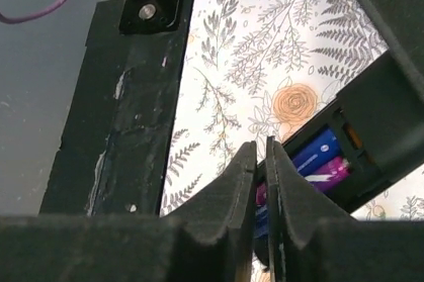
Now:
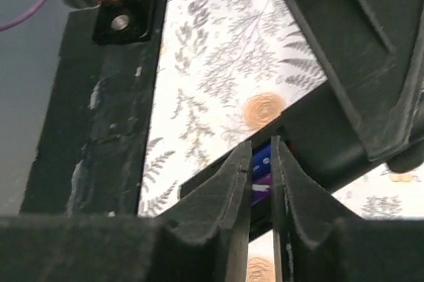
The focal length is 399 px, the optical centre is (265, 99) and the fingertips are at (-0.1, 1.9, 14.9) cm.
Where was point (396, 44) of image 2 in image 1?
out of view
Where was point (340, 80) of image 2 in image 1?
[401, 44]
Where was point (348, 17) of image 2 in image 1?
out of view
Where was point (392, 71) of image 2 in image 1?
out of view
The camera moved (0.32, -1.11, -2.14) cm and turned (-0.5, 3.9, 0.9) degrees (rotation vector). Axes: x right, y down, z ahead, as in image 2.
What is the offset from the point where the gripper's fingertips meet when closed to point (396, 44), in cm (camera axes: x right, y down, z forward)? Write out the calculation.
In image 1: out of view, so can't triangulate
Estimated depth ≈ 13.2 cm
Right of the camera = (x − centre x) × depth / focal length = (396 − 265) × 13.2 / 399 = 4.3 cm
Down from the camera = (y − centre y) × depth / focal length = (44 − 99) × 13.2 / 399 = -1.8 cm
Offset = (right, down, depth) − fingertips = (4.3, -1.8, 13.2) − (-0.1, 1.9, 14.9) = (4.4, -3.7, -1.7) cm
Is that point where the fingertips would close? no
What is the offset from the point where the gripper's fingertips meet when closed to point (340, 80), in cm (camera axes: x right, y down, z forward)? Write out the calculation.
In image 1: (401, 44)
Lens distortion: small
Without the rotation = (401, 44) rotated by (0.5, -3.9, -0.9) degrees = (371, 40)
Parallax in y = 40 − 80 = -40 px
Pixels from centre = 40 − 99 = -59 px
Depth = (focal length × move down − pixels from centre × move ahead) / parallax = (399 × (-1.11) − (-59) × (-2.14)) / (-40) = (-442.89 − 126.26) / (-40) = -569.15 / (-40) = 14.2 cm
Right of the camera = (x − centre x) × depth / focal length = (340 − 265) × 14.2 / 399 = 2.7 cm
Down from the camera = (y − centre y) × depth / focal length = (80 − 99) × 14.2 / 399 = -0.7 cm
Offset = (right, down, depth) − fingertips = (2.7, -0.7, 14.2) − (-0.1, 1.9, 14.9) = (2.8, -2.6, -0.7) cm
Is that point where the fingertips would close? no
